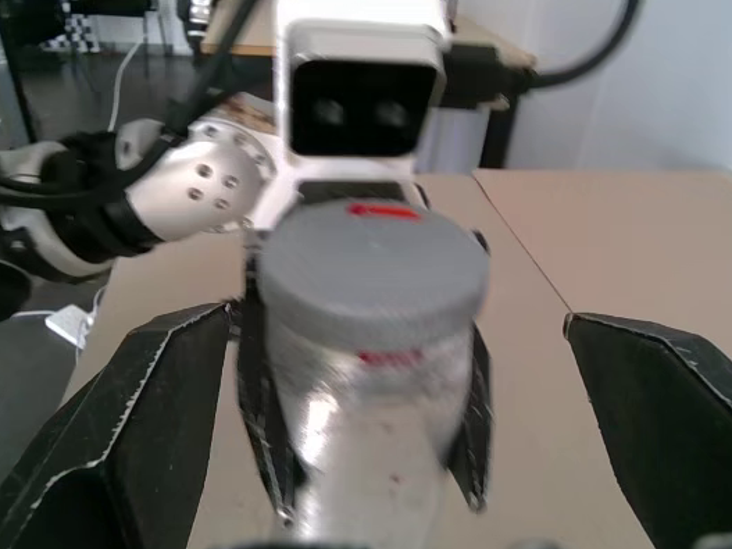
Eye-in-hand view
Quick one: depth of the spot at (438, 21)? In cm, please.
13.8 centimetres

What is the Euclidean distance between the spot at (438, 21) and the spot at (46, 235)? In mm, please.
209 millimetres

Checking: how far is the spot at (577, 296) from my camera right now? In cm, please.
48.3 centimetres

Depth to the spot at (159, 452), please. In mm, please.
68 millimetres

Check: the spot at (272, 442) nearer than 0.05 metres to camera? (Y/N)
N

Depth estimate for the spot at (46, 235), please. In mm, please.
253 millimetres

